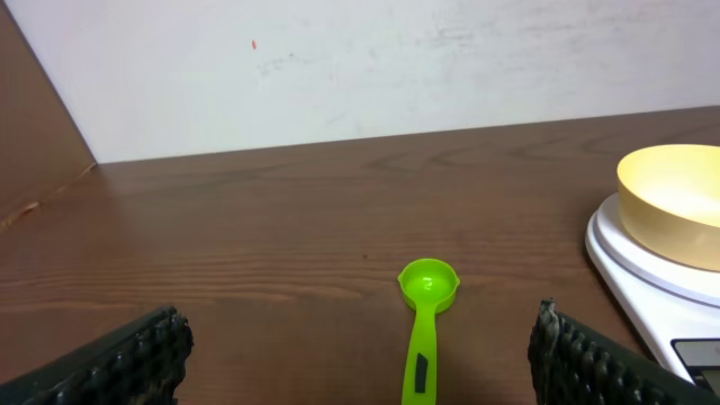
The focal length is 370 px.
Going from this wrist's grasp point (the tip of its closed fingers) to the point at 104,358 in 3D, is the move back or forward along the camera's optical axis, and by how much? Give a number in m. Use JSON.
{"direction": "back", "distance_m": 0.027}

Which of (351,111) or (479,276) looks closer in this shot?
(479,276)

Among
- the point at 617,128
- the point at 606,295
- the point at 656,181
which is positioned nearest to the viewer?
the point at 606,295

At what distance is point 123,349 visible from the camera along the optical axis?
0.242 feet

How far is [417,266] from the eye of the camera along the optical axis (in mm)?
308

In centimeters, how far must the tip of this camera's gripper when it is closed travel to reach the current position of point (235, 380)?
21.3

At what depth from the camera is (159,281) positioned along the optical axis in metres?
0.37

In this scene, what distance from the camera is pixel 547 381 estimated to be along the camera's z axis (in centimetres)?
9.2

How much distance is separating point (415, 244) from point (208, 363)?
20.9 centimetres

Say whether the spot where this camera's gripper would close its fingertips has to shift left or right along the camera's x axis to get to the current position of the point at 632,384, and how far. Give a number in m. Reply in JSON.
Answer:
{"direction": "right", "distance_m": 0.049}

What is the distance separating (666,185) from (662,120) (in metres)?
0.31

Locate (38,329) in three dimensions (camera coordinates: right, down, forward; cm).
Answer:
(-29.7, 11.5, 33.1)

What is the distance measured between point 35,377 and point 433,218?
0.36 metres

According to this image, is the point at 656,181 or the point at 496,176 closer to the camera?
the point at 656,181

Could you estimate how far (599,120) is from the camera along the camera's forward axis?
0.56m

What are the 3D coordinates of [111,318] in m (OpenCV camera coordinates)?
(-0.229, 0.106, 0.330)

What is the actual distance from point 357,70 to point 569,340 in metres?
0.53

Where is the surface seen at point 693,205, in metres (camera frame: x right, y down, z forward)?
(0.272, 0.002, 0.298)

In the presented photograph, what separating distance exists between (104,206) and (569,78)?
2.320 ft

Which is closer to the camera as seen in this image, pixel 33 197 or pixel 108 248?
pixel 108 248

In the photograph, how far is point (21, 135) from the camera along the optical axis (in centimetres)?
53.9

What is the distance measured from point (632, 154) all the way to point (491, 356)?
203mm

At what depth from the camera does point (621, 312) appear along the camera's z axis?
271 millimetres

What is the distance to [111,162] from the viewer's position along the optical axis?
667mm

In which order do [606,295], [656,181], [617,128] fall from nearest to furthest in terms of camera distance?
[606,295] < [656,181] < [617,128]

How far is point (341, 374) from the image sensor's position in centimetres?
25.8

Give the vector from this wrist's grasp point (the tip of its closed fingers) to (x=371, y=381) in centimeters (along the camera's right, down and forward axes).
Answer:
(0.7, 8.9, 15.5)
